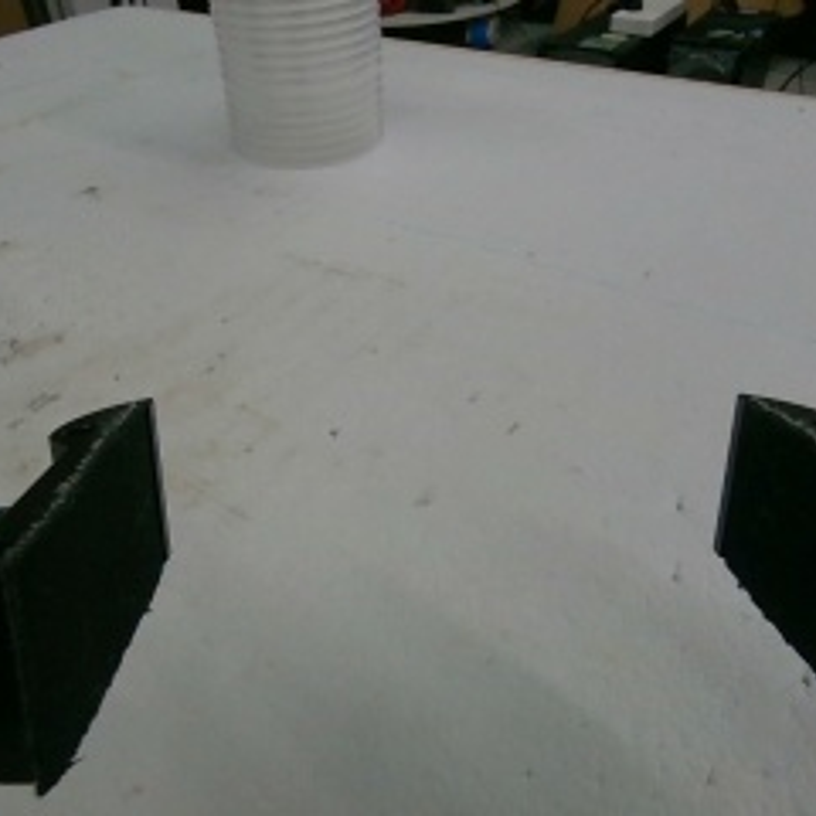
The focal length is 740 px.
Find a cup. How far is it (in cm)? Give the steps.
Position in the image: (297, 42)
Opposite edges: (226, 83), (379, 83)
Size in the image = 379 − 226 = 153 px
Real size ≈ 6.4 cm
Depth = focal length × real size / size in the image = 740 × 6.4 / 153 = 31.0 cm
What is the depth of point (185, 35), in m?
0.513
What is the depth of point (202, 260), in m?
0.259
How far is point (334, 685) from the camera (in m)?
0.133
